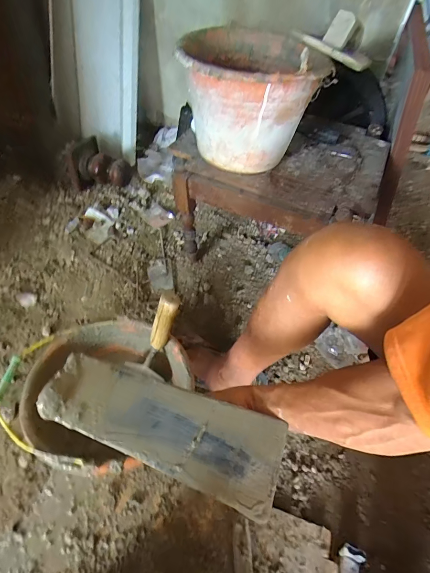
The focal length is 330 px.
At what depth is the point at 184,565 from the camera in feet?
1.841

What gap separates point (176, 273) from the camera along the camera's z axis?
95.6 centimetres

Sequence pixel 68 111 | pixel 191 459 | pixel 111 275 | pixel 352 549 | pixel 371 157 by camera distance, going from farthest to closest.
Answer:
pixel 68 111
pixel 111 275
pixel 371 157
pixel 352 549
pixel 191 459

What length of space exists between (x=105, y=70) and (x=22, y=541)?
47.98 inches

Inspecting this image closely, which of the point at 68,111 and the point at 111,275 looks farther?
the point at 68,111

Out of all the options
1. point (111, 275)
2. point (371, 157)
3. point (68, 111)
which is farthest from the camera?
point (68, 111)

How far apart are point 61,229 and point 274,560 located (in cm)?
99.6

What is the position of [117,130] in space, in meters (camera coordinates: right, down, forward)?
(-0.344, -0.550, 1.179)

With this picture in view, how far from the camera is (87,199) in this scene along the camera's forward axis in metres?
1.121

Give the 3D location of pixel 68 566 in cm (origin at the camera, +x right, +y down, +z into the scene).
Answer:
(-24.6, 47.0, 56.2)

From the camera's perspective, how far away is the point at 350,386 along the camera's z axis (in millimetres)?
386

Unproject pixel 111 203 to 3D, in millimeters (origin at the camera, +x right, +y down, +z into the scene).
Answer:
(-346, -278, 1113)

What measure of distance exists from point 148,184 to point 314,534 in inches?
42.08

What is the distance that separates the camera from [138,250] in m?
1.006

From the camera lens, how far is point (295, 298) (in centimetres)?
46.8

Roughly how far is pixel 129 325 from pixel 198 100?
44.2 cm

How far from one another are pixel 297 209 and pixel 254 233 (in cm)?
40.3

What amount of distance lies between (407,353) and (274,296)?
0.206 metres

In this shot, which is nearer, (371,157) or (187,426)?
(187,426)

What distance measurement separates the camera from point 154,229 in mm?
1057

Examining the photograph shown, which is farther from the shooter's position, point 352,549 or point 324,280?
point 352,549

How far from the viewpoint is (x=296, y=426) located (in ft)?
1.421

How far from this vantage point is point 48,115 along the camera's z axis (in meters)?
1.102
